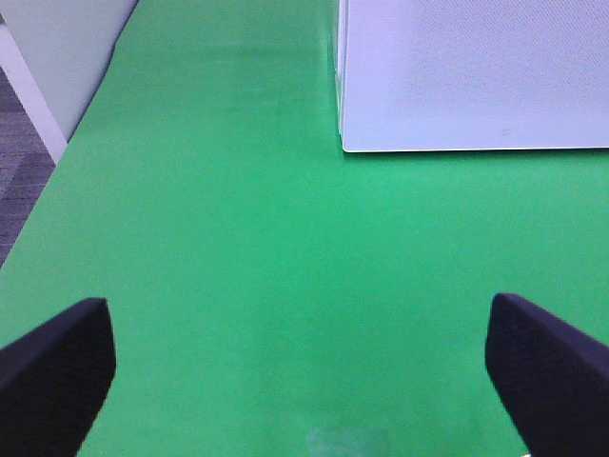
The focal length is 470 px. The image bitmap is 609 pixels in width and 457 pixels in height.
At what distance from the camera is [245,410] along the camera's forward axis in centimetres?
34.5

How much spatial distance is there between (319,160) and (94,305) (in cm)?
43.1

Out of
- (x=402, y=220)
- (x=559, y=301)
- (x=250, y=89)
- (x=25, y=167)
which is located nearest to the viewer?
(x=559, y=301)

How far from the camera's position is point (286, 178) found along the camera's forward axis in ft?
1.685

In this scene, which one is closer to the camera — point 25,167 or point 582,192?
point 582,192

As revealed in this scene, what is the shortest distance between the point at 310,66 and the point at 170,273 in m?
0.374

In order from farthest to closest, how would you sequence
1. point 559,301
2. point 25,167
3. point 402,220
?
point 25,167 → point 402,220 → point 559,301

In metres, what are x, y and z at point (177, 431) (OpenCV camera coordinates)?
(-0.089, 0.160, 0.338)

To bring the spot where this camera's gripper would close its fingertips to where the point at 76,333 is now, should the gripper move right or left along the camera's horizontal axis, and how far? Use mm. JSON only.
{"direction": "left", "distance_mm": 48}

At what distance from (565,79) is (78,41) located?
1.939 ft

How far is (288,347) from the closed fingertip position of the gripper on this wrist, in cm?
26.8

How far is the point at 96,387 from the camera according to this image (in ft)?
0.364

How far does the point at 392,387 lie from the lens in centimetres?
35.1

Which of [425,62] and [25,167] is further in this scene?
[25,167]

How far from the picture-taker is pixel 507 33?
42.2 centimetres

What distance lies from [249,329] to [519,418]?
0.301 metres

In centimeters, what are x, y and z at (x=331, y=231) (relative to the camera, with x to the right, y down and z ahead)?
(2.8, 2.4, 45.7)

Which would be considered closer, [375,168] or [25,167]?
[375,168]

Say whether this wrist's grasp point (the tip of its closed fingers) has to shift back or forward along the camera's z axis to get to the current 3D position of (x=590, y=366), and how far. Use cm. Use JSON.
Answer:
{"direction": "back", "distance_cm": 3.7}

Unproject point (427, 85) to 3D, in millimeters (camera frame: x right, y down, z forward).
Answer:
(121, -119, 458)

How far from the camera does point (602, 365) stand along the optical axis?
84 millimetres

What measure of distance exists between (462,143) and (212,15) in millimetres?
500

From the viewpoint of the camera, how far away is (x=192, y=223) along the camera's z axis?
18.74 inches

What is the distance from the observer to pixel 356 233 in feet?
1.488

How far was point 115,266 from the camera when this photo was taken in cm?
44.5

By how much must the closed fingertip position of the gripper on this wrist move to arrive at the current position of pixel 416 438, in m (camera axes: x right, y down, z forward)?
(0.078, 0.127, 0.205)

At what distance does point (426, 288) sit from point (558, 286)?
109 millimetres
